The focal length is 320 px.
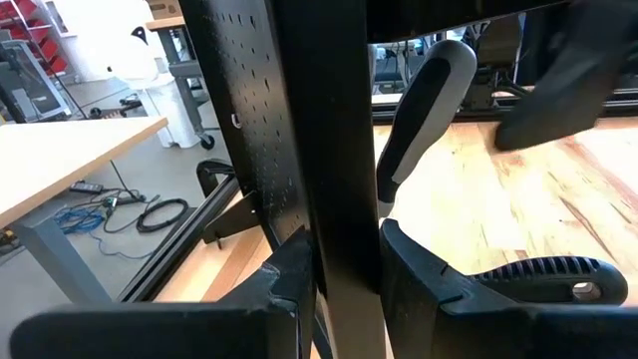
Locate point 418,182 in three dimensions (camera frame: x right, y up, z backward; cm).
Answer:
(12.4, -0.1, -41.5)

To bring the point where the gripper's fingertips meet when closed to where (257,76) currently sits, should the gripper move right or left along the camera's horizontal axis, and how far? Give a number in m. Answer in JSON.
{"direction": "left", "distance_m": 0.032}

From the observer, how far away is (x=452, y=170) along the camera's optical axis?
0.429 meters

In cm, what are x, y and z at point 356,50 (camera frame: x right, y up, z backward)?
(0.7, 2.7, -6.5)

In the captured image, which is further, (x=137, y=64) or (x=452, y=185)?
(x=137, y=64)

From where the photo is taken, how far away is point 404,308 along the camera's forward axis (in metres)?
0.076

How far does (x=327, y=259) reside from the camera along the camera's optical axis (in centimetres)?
8.7

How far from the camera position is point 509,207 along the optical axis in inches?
13.86

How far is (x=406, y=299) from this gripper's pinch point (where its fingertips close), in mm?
37

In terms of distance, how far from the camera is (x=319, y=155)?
2.92 inches

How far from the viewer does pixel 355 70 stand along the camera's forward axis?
2.65 inches

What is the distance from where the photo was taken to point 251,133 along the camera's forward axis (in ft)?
0.586

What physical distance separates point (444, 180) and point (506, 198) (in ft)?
0.245

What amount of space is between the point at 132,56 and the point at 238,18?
2771 millimetres

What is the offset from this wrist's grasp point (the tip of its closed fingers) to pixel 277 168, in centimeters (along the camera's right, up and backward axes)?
(-2.8, 2.5, -2.5)

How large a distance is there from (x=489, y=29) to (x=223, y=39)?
0.479m

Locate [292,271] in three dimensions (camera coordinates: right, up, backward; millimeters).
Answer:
(-6, -19, -70)

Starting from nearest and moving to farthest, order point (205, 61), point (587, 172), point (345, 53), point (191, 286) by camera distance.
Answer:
point (345, 53)
point (205, 61)
point (191, 286)
point (587, 172)

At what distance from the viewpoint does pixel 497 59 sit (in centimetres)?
52.1

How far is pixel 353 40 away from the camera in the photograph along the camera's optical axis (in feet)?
0.211

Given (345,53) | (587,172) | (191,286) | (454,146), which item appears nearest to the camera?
(345,53)

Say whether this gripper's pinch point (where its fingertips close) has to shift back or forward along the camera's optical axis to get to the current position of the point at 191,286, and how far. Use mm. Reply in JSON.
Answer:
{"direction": "forward", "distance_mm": 213}

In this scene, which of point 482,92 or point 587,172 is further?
point 482,92

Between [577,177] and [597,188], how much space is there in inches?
1.03

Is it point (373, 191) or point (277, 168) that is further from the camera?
point (277, 168)

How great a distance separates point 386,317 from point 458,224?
0.281 metres

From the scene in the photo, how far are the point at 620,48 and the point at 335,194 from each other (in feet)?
0.497
